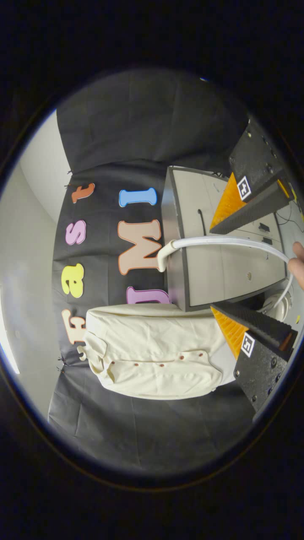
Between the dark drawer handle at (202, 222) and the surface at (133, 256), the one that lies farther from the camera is the surface at (133, 256).
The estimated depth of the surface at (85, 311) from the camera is 738 mm.
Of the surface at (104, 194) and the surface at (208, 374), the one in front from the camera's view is the surface at (208, 374).
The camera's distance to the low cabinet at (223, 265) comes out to 400 mm.
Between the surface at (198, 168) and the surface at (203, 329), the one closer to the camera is the surface at (203, 329).
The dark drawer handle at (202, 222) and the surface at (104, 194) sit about 859 mm from each other.
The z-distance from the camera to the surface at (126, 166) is 883 mm.
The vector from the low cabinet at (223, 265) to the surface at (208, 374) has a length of 409 mm.
